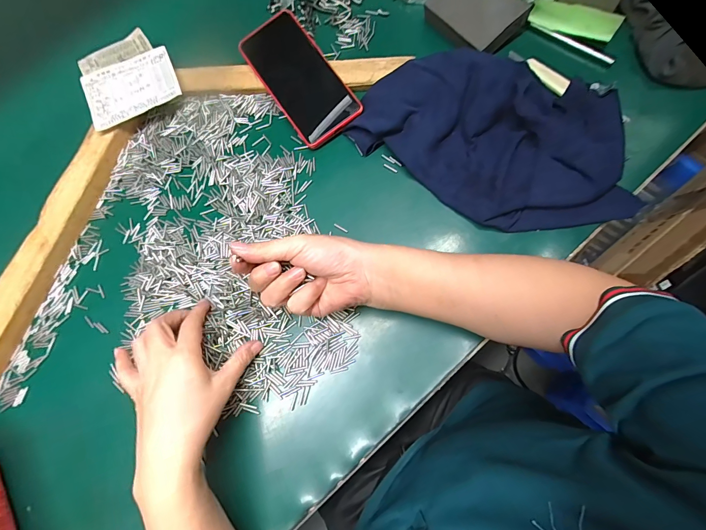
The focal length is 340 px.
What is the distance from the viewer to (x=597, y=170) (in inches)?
13.12

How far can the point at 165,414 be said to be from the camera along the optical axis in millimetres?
269

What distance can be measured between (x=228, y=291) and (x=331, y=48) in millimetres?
327

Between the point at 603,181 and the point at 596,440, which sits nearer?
the point at 596,440

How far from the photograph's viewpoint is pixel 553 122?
34.5 centimetres

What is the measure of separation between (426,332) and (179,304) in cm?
26.1

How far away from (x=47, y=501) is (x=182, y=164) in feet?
1.223

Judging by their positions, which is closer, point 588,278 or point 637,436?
point 637,436

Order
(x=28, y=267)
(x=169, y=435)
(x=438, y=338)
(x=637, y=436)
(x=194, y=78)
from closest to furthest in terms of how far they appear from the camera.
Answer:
1. (x=637, y=436)
2. (x=169, y=435)
3. (x=438, y=338)
4. (x=28, y=267)
5. (x=194, y=78)

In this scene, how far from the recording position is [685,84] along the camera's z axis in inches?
14.46

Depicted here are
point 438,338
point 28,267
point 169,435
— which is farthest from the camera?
point 28,267

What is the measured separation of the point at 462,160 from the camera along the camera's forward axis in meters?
0.362

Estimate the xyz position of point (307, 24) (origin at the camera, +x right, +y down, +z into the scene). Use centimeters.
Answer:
(-5.9, -31.2, 43.9)

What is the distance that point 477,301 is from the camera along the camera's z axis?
0.916ft

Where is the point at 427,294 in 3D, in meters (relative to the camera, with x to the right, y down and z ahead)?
(0.063, 0.025, 0.286)

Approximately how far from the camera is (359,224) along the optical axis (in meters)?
0.368

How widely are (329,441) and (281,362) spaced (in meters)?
0.086

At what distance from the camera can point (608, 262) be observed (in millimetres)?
544

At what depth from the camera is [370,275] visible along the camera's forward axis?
0.940ft

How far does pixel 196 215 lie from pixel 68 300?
0.171 metres

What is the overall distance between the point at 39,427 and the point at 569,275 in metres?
0.525

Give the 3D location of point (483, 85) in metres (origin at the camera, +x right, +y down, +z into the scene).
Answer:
(0.138, -0.190, 0.359)

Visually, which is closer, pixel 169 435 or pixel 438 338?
pixel 169 435
